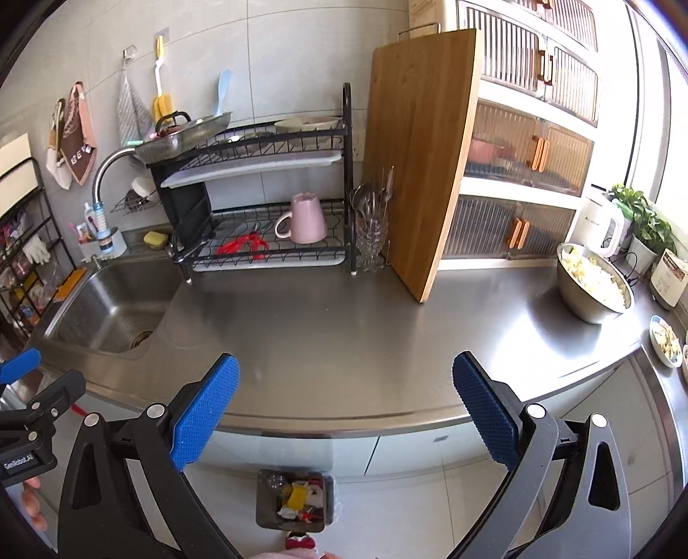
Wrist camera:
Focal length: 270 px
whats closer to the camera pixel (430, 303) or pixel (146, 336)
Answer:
Pixel (430, 303)
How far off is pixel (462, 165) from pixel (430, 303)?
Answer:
Approximately 27.3 cm
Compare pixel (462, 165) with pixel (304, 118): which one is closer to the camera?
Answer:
Pixel (462, 165)
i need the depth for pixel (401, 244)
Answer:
Approximately 52.6 cm
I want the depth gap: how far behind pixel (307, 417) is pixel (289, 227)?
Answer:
Approximately 26.0 cm
